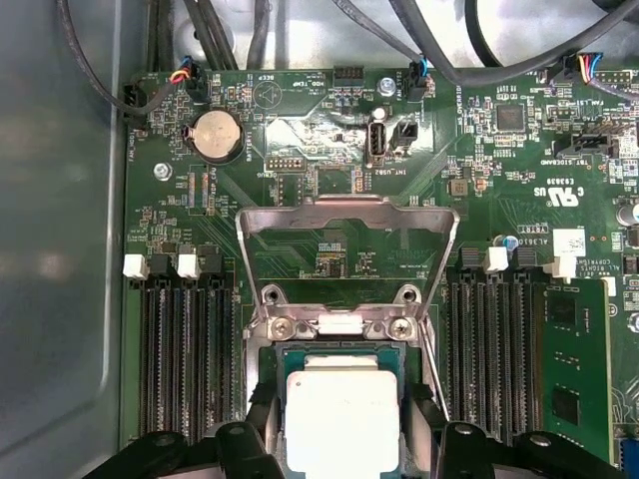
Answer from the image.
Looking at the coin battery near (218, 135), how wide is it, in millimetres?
22 mm

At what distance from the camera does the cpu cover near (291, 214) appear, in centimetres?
10.8 cm

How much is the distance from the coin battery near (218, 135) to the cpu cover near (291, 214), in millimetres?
72 mm

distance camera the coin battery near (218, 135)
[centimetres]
16.1 cm

